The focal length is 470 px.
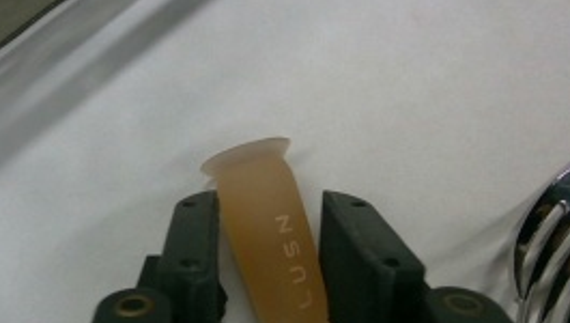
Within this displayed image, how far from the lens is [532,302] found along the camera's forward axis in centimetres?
11.4

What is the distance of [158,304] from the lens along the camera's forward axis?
0.064 m

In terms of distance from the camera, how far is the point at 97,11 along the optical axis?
0.395ft

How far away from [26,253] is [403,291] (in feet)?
0.279

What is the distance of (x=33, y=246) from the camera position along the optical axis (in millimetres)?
104

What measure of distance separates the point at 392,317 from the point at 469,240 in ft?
0.176

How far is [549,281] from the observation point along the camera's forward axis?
0.380ft

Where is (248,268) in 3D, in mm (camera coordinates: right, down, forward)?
(-7, 21, 90)

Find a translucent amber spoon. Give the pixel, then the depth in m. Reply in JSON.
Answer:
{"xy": [282, 272], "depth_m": 0.090}

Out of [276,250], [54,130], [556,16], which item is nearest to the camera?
[276,250]

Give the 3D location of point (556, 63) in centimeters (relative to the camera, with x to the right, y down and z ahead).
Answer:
(7.0, -2.5, 13.2)

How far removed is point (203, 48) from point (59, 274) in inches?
2.62

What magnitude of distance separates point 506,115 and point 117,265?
10.4 centimetres

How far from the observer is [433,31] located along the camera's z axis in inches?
5.14

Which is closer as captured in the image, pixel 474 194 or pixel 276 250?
pixel 276 250

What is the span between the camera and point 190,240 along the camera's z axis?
0.077 meters

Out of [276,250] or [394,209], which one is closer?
[276,250]

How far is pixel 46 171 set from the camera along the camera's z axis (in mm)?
108
